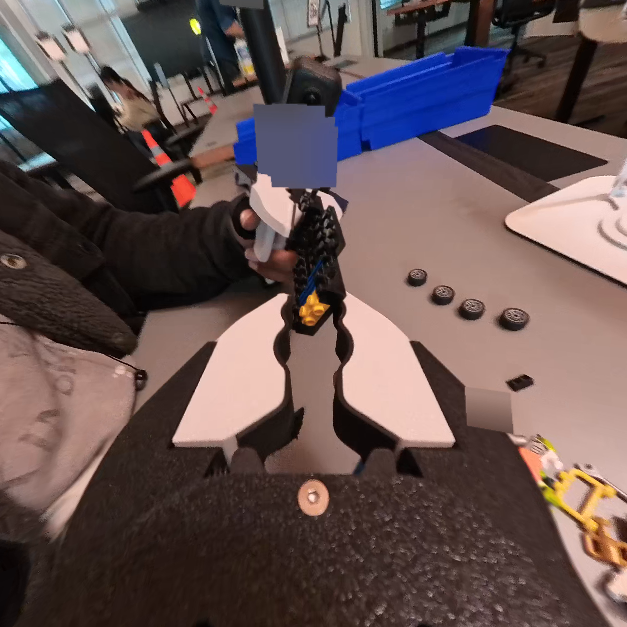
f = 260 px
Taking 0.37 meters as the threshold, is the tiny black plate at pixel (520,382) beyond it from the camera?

no

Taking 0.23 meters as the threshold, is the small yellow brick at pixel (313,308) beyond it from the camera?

no

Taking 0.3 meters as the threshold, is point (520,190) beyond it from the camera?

yes

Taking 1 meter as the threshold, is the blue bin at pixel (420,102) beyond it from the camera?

no

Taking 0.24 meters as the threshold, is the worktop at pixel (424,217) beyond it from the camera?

yes

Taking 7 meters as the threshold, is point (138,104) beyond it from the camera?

no

